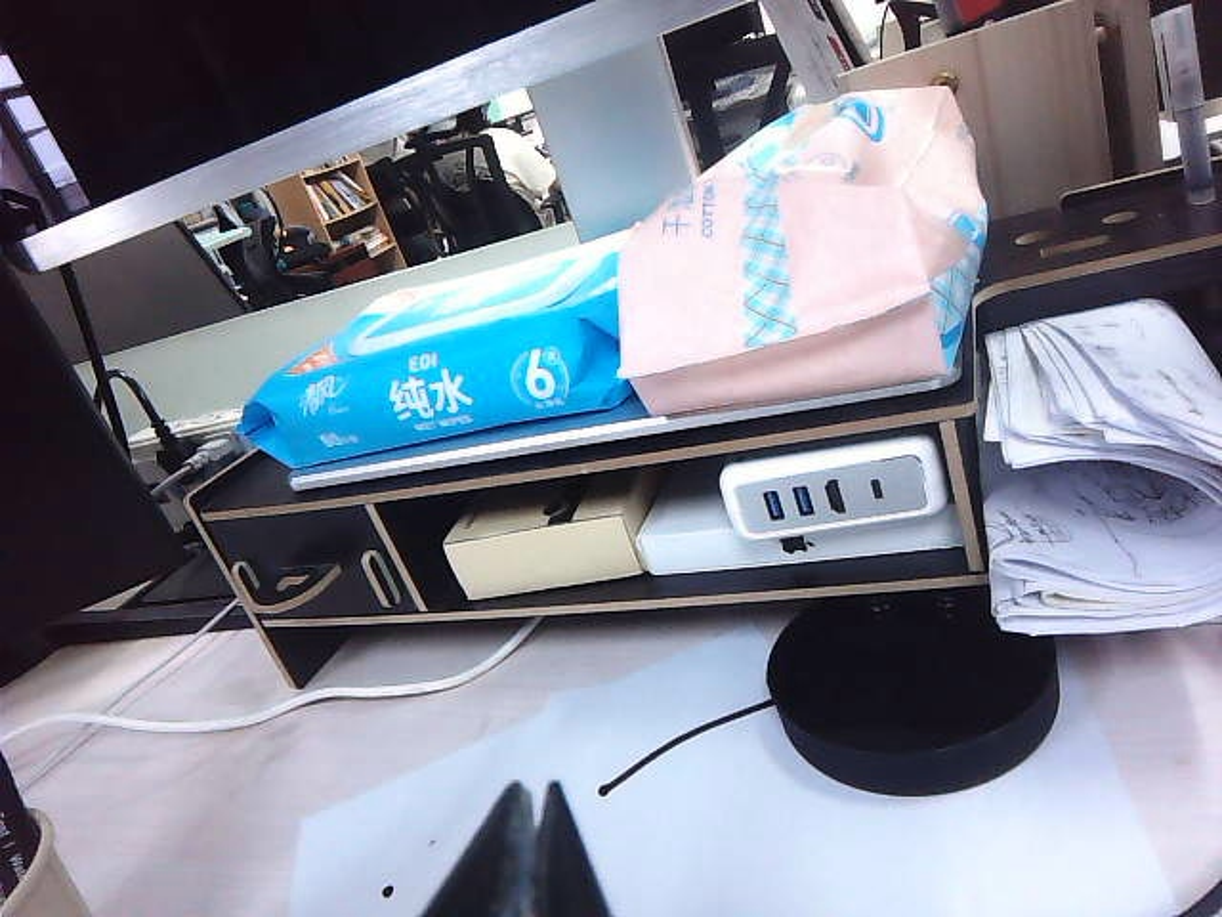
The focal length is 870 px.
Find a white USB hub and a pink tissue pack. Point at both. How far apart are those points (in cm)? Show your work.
White USB hub: at (831, 493), depth: about 31.1 cm
Pink tissue pack: at (802, 247), depth: about 28.4 cm
Offset across the image: about 8.3 cm
Depth offset = 31.1 - 28.4 = 2.7 cm
Total distance = sqrt(offset across the image^2 + depth offset^2) = sqrt(8.3^2 + 2.7^2) = 8.7 cm
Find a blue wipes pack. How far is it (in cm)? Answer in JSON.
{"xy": [430, 381], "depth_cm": 35.6}
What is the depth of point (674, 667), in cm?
38.1
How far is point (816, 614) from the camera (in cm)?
35.3
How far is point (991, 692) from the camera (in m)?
0.286
